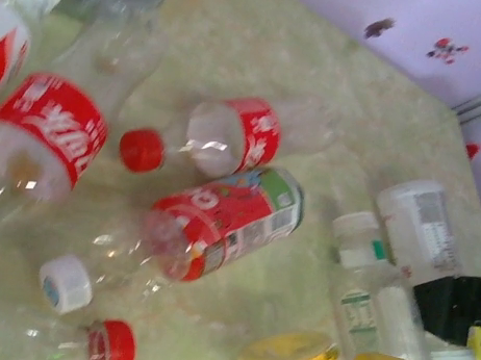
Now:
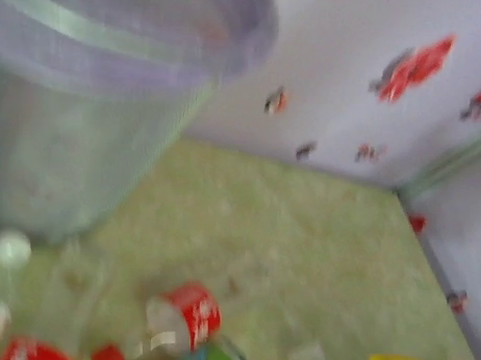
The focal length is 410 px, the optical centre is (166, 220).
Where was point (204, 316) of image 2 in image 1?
[264, 131]
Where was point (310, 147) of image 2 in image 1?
[384, 25]
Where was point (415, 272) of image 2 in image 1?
[463, 192]
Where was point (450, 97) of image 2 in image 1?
out of view
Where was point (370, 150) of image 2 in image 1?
[449, 45]
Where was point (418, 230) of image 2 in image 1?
[471, 155]
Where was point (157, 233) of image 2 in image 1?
[209, 52]
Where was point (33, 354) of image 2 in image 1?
[56, 90]
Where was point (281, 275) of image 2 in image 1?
[334, 145]
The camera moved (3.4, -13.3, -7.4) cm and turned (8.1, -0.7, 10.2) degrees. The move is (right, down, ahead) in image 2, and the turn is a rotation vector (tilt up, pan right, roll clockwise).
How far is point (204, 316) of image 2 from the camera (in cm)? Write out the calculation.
Match in image 1: (264, 131)
Lens distortion: small
With the camera's turn undone = (264, 131) rotated by (-8.1, 0.7, -10.2) degrees = (255, 174)
Shift in y = 174 − 316 = -142 px
Pixels from centre = 174 − 220 = -46 px
Depth = (focal length × move down − pixels from centre × move ahead) / shift = (410 × (-13.3) − (-46) × (-7.4)) / (-142) = (-5453 − 340.4) / (-142) = -5793.4 / (-142) = 40.8 cm
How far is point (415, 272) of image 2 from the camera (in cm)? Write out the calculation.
Match in image 1: (463, 192)
Lens distortion: small
With the camera's turn undone = (463, 192) rotated by (-8.1, 0.7, -10.2) degrees = (464, 197)
Shift in y = 197 − 272 = -75 px
Pixels from centre = 197 − 220 = -23 px
Depth = (focal length × move down − pixels from centre × move ahead) / shift = (410 × (-13.3) − (-23) × (-7.4)) / (-75) = (-5453 − 170.2) / (-75) = -5623.2 / (-75) = 75.0 cm
